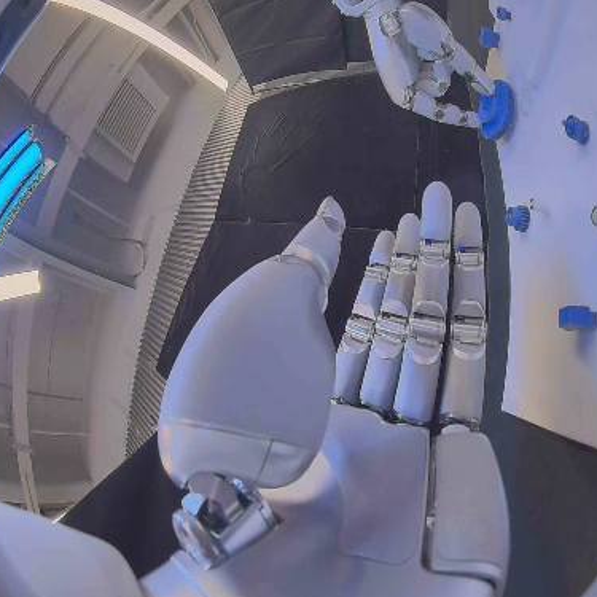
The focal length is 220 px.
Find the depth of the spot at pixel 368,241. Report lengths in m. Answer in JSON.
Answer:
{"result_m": 0.698}
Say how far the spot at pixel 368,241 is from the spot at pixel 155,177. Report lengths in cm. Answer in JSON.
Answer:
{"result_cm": 191.2}
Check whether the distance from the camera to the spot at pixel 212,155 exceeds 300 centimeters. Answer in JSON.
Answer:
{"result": false}
